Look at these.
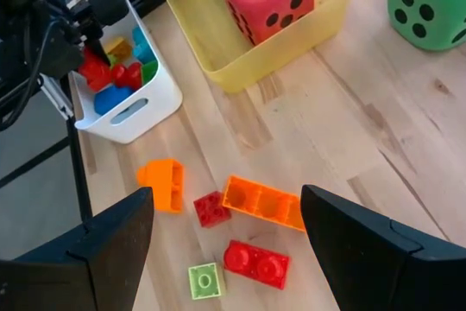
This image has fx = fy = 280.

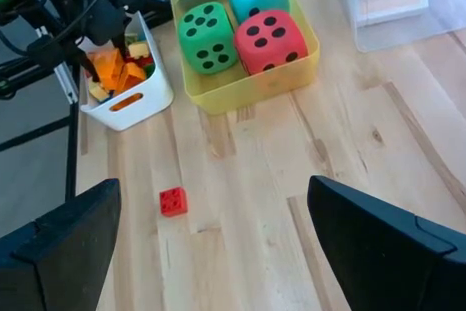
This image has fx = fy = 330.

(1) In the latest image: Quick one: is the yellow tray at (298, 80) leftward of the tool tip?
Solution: no
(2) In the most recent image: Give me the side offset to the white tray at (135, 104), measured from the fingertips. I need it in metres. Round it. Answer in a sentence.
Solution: Centering the tool tip on the white tray at (135, 104) calls for a sideways translation of 0.10 meters left.
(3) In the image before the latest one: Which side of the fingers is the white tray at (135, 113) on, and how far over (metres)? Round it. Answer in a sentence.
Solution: To be in line with the white tray at (135, 113), the fingertips should slide 0.10 meters left.
